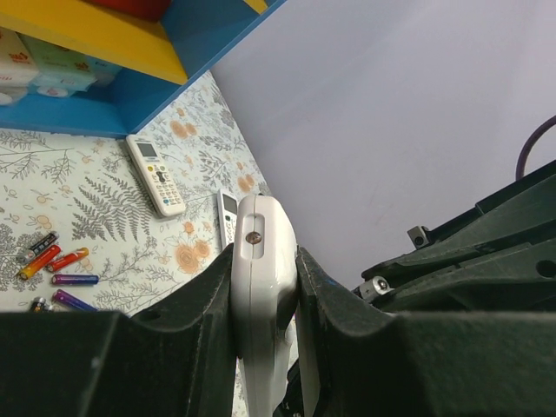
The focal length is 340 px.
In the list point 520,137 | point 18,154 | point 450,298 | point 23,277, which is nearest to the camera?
point 450,298

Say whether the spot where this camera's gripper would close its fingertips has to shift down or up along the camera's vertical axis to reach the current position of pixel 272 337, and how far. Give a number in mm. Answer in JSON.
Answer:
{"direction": "down", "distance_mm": 21}

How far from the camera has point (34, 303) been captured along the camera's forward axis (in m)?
0.300

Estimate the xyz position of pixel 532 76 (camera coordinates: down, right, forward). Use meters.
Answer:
(-0.251, 0.487, 0.628)

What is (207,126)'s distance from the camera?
72.7cm

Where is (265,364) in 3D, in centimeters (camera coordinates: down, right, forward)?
(5.2, -0.2, 11.5)

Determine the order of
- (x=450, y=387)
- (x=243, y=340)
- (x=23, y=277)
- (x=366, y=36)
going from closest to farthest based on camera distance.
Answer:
(x=450, y=387)
(x=243, y=340)
(x=23, y=277)
(x=366, y=36)

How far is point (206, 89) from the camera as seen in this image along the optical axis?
81.0cm

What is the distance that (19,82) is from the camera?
1.121ft

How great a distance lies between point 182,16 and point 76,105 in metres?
0.180

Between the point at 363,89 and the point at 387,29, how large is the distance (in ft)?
0.428

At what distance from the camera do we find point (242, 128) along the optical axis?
35.80 inches

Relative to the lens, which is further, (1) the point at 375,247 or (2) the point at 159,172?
(1) the point at 375,247

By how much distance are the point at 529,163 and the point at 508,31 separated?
25.2 cm

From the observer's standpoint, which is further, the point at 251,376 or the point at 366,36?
the point at 366,36

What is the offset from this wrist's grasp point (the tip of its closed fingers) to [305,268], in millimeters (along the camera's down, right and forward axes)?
(1, 13, -37)

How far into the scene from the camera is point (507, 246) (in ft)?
0.532

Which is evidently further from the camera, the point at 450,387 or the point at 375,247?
the point at 375,247

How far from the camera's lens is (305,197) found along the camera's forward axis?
0.854 meters

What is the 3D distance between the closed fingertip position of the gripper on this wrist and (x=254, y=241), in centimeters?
4.3

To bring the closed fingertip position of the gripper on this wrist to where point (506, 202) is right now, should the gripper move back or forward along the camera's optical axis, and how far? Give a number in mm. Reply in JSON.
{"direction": "forward", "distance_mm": 23}

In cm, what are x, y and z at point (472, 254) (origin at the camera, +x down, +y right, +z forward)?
(2.0, 9.4, 15.8)

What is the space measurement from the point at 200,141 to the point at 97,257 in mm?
359

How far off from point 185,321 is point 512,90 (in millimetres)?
789

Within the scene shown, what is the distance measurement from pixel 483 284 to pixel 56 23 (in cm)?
36.7

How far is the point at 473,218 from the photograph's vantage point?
0.675 ft

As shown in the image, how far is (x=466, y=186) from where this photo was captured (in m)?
0.699
